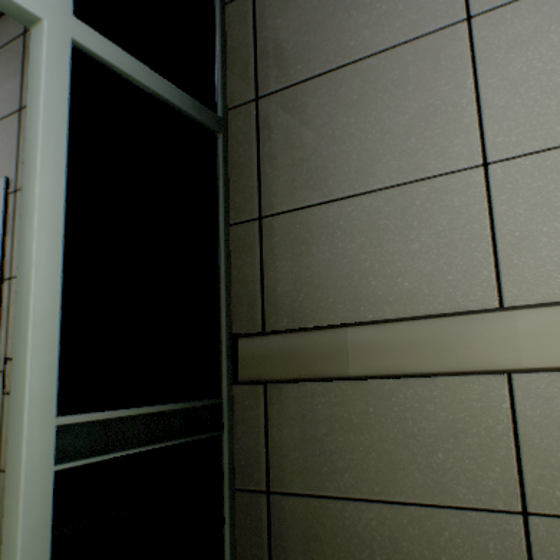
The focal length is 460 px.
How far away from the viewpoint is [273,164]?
69.2 inches

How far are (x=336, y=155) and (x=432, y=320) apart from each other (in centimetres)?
68

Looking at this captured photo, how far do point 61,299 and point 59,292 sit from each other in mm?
18

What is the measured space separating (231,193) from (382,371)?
93 cm

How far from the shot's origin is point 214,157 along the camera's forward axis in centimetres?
185

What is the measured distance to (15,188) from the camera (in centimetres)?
274

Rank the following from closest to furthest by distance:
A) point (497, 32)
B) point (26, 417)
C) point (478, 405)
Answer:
point (26, 417)
point (478, 405)
point (497, 32)

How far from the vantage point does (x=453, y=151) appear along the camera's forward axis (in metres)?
1.38

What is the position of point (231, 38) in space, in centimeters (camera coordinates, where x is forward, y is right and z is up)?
(198, -18, 100)

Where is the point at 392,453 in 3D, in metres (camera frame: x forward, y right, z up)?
(1.34, 0.35, -0.52)

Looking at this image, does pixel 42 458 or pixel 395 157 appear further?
pixel 395 157

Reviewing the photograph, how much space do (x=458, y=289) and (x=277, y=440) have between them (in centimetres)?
79

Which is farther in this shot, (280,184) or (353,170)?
(280,184)

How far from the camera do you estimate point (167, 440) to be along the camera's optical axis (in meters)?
1.44

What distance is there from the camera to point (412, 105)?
1.47 meters

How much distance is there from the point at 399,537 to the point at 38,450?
0.99 meters

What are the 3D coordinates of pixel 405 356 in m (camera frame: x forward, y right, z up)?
(1.32, 0.38, -0.23)

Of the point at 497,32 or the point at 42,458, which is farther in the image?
the point at 497,32

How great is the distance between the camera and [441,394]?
1288 mm

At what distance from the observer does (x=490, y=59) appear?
135 centimetres

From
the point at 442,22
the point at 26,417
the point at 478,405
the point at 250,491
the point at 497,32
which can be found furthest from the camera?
the point at 250,491

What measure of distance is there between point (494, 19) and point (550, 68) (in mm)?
249

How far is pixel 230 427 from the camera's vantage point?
1.66 meters
